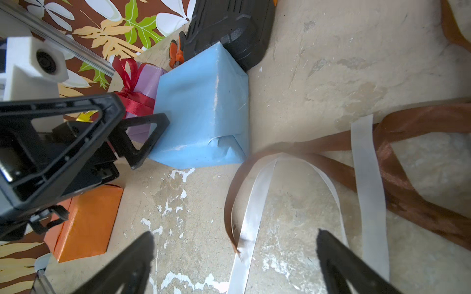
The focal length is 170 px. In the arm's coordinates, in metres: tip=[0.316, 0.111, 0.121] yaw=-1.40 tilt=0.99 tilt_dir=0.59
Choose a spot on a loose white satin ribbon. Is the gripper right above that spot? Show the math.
Loose white satin ribbon: at (255, 203)
Where the gripper would land: (288, 231)
Offset right in the picture ≈ -0.037 m
Offset up in the picture ≈ 0.030 m
Picture right, in the arm's axes = (cos(yaw), sin(yaw)) = (cos(-1.40), sin(-1.40)) = (0.170, -0.985)
Picture up, in the arm's axes = (-sin(yaw), cos(yaw)) = (0.985, 0.170)
Move = offset right × picture right + offset up × picture up = -0.037 × (0.170, -0.985) + 0.030 × (0.985, 0.170) = (0.023, 0.042) m
Target = tip + move = (0.316, 0.111) + (0.023, 0.042) = (0.339, 0.153) m
Distance to move = √(0.023² + 0.042²) = 0.048 m
Lined up (within 0.02 m)? 0.048 ≥ 0.02, so no
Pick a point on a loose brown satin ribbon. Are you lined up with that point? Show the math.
Loose brown satin ribbon: at (407, 183)
Where the gripper would land: (288, 231)
Offset right in the picture ≈ 0.105 m
Offset up in the picture ≈ 0.038 m
Picture right, in the arm's axes = (cos(yaw), sin(yaw)) = (cos(-1.40), sin(-1.40)) = (0.170, -0.985)
Picture up, in the arm's axes = (-sin(yaw), cos(yaw)) = (0.985, 0.170)
Move = offset right × picture right + offset up × picture up = 0.105 × (0.170, -0.985) + 0.038 × (0.985, 0.170) = (0.055, -0.097) m
Target = tip + move = (0.316, 0.111) + (0.055, -0.097) = (0.371, 0.014) m
Distance to move = √(0.055² + (-0.097)²) = 0.112 m
Lined up (within 0.02 m)? 0.112 ≥ 0.02, so no
